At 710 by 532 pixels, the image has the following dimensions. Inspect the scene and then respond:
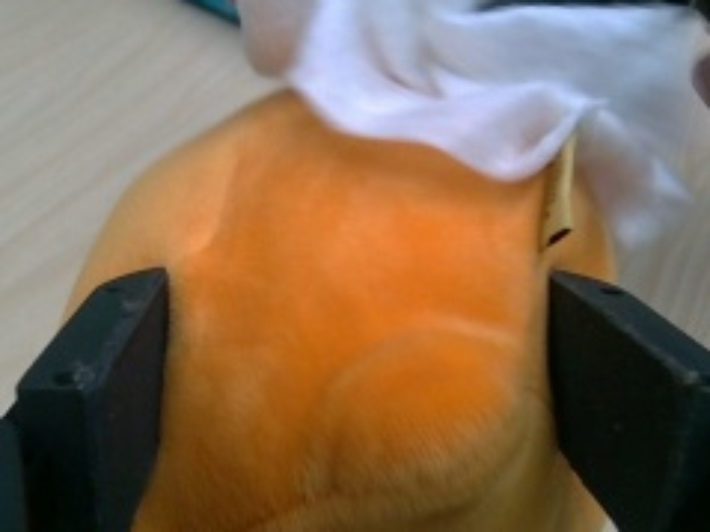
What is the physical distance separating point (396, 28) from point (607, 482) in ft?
0.25

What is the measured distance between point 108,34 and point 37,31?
46 millimetres

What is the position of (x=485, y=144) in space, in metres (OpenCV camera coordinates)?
(0.021, -0.020, 0.107)

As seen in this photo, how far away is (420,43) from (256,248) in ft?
0.15

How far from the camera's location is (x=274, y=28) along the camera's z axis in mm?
112

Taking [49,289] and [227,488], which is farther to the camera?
[49,289]

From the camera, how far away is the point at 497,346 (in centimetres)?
8.5

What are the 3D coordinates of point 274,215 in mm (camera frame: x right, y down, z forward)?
(-12, -7, 92)

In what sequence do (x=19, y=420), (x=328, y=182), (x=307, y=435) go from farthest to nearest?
(x=328, y=182)
(x=307, y=435)
(x=19, y=420)

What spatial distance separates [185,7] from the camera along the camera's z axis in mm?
389

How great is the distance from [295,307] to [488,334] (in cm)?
2.6

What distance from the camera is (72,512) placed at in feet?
0.21

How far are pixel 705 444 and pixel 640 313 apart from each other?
19mm

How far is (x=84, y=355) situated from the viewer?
0.225 ft

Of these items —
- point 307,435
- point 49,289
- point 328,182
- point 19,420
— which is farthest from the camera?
point 49,289

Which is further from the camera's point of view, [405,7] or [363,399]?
[405,7]

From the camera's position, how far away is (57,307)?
218 millimetres

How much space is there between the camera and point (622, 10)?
105 mm

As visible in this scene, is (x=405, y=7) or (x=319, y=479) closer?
(x=319, y=479)

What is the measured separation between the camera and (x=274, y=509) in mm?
79

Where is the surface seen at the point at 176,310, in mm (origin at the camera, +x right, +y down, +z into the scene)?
(-26, 6, 90)

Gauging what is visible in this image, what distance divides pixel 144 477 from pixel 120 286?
2.6 cm

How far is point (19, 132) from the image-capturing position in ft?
0.96
